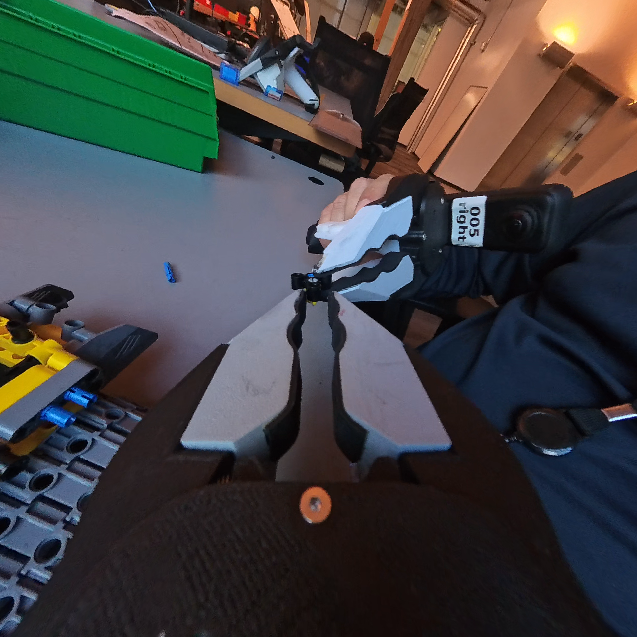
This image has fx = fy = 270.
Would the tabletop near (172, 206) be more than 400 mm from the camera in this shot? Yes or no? No.
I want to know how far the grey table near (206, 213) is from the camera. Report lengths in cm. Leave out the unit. 32.3
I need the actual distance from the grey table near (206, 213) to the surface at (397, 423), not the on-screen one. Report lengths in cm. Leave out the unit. 33.5
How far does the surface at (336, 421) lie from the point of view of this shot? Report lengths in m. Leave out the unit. 0.075
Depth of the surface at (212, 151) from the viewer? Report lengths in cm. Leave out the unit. 37.2
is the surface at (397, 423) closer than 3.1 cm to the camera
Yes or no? No.
